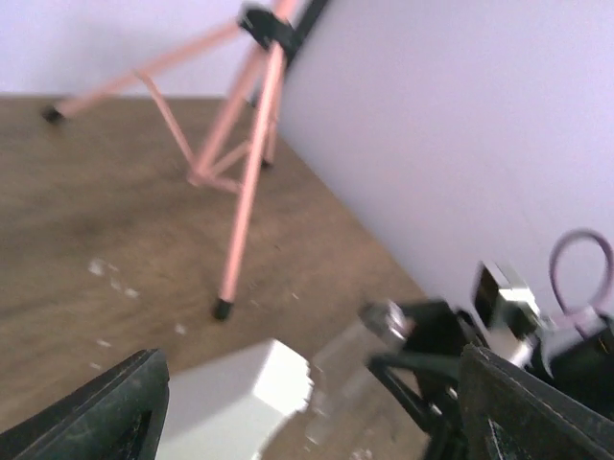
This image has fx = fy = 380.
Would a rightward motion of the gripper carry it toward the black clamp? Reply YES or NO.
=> NO
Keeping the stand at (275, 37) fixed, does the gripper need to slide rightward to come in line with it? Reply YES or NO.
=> NO
